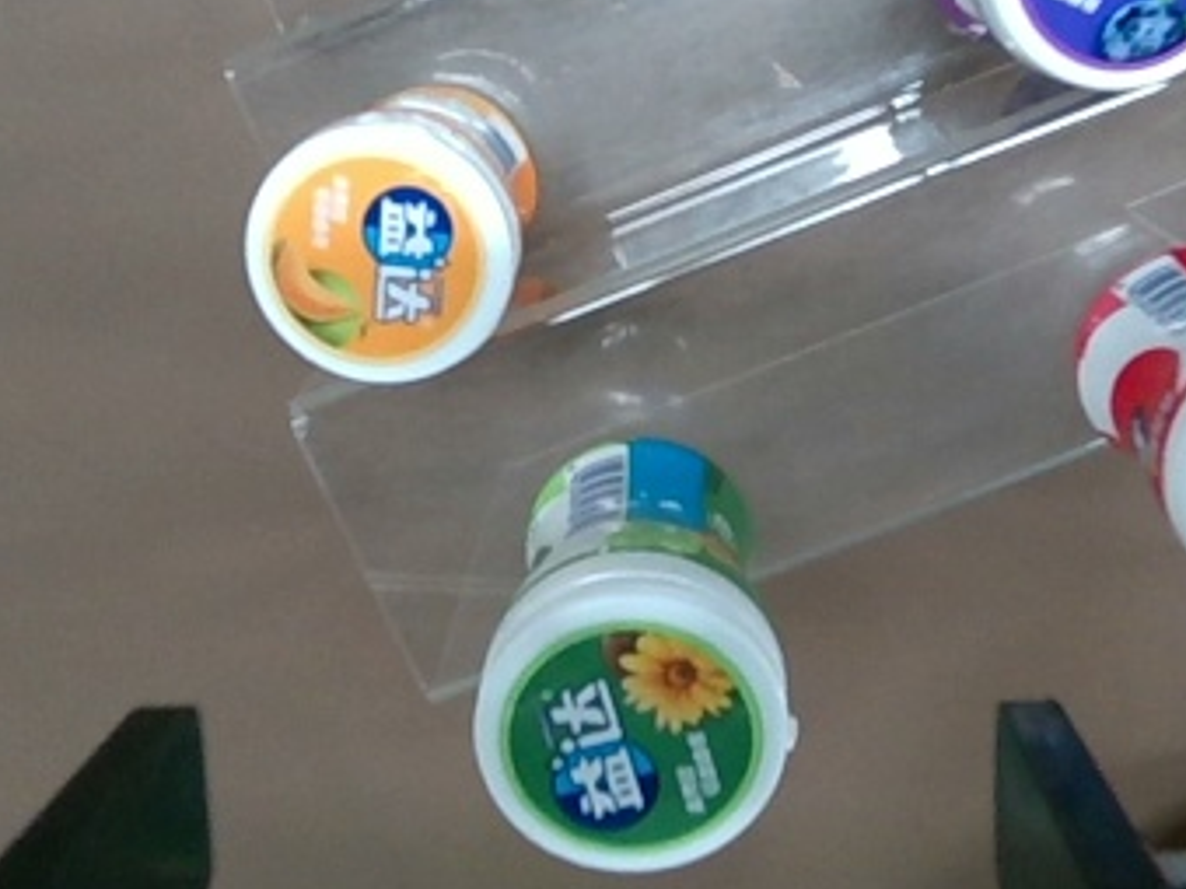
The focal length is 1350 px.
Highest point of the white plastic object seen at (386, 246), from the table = 17 cm
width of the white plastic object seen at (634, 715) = 5 cm
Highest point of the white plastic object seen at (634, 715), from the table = 23 cm
